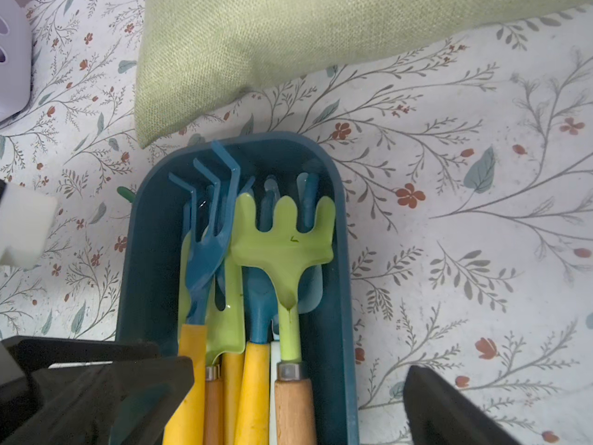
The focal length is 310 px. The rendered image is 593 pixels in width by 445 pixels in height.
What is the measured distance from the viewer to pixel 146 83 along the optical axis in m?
0.23

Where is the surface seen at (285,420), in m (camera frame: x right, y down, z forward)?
(-0.007, 0.107, 0.187)

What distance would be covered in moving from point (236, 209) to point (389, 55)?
0.505ft

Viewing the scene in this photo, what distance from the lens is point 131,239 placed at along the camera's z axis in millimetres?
227

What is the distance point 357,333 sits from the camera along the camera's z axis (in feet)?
0.78

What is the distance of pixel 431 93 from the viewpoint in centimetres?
26.0

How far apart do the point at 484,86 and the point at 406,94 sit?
5.4 centimetres

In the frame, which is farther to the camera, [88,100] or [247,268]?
[88,100]

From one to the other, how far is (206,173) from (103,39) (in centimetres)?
30.6

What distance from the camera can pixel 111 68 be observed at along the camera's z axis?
37.0 centimetres

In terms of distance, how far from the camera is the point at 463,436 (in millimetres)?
80

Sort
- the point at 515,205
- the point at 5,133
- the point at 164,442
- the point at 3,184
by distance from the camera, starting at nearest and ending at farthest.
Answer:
the point at 3,184 → the point at 164,442 → the point at 515,205 → the point at 5,133

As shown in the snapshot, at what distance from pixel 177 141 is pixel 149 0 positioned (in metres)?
0.12

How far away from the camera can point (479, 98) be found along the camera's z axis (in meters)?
0.25

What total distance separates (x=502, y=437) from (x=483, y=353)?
0.17 metres

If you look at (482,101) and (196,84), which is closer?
(196,84)

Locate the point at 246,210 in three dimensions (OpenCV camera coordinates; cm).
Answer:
(-3.8, -0.9, 22.7)

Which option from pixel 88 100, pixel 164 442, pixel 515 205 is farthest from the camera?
pixel 88 100

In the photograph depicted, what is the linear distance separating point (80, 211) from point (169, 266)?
164 mm

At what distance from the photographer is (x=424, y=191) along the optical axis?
0.808 ft

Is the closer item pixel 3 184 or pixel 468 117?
pixel 3 184

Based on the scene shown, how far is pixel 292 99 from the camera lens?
0.29 meters

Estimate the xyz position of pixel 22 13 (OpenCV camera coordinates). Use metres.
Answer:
(-0.418, -0.297, 0.417)
